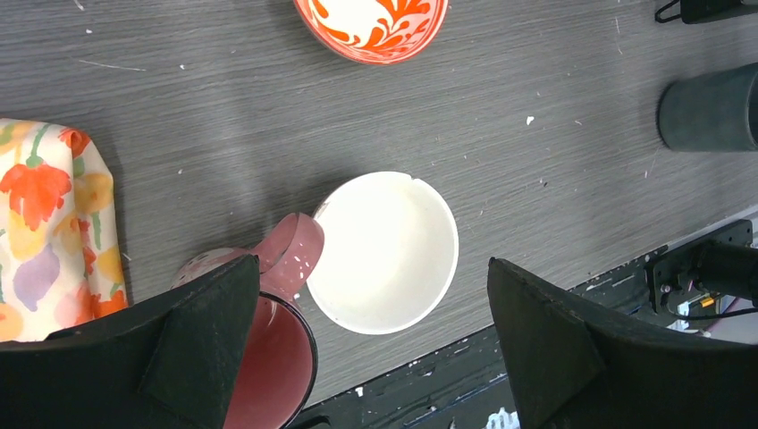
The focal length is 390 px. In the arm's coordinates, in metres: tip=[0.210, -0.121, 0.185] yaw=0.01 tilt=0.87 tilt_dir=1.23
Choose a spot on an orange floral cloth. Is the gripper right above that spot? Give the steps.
Orange floral cloth: pixel (62, 274)
Going straight down, the gripper lands at: (327, 241)
Offset right in the image ~ -0.142 m
Offset up in the image ~ -0.021 m
Image right, in the arm's axes = (cos(yaw), sin(yaw)) = (cos(0.01), sin(0.01)) = (1.000, 0.010)
Image up, in the arm's axes = (-sin(yaw), cos(yaw)) = (-0.010, 1.000)
Move = offset right * image right + offset up * image up = -0.142 * (1.000, 0.010) + (-0.021) * (-0.010, 1.000) = (-0.142, -0.022) m
Target = tip + move = (0.210, -0.121) + (-0.142, -0.022) = (0.068, -0.143) m
Distance to move = sqrt((-0.142)**2 + (-0.022)**2) = 0.144 m
Lined up (within 0.02 m)? 0.144 >= 0.02, so no
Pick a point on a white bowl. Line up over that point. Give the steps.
White bowl: pixel (380, 279)
Going straight down, the gripper lands at: (327, 241)
Offset right in the image ~ 0.063 m
Offset up in the image ~ -0.045 m
Image right, in the arm's axes = (cos(yaw), sin(yaw)) = (cos(0.01), sin(0.01)) = (1.000, 0.010)
Image up, in the arm's axes = (-sin(yaw), cos(yaw)) = (-0.010, 1.000)
Move = offset right * image right + offset up * image up = 0.063 * (1.000, 0.010) + (-0.045) * (-0.010, 1.000) = (0.063, -0.044) m
Target = tip + move = (0.210, -0.121) + (0.063, -0.044) = (0.273, -0.165) m
Distance to move = sqrt(0.063**2 + (-0.044)**2) = 0.077 m
Lined up before the move (within 0.02 m)? 0.077 >= 0.02, so no
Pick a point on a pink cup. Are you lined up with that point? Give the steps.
Pink cup: pixel (280, 359)
Going straight down, the gripper lands at: (327, 241)
Offset right in the image ~ -0.025 m
Offset up in the image ~ -0.075 m
Image right, in the arm's axes = (cos(yaw), sin(yaw)) = (cos(0.01), sin(0.01)) = (1.000, 0.010)
Image up, in the arm's axes = (-sin(yaw), cos(yaw)) = (-0.010, 1.000)
Move = offset right * image right + offset up * image up = -0.025 * (1.000, 0.010) + (-0.075) * (-0.010, 1.000) = (-0.024, -0.075) m
Target = tip + move = (0.210, -0.121) + (-0.024, -0.075) = (0.186, -0.196) m
Distance to move = sqrt((-0.024)**2 + (-0.075)**2) = 0.079 m
Lined up (within 0.02 m)? 0.079 >= 0.02, so no
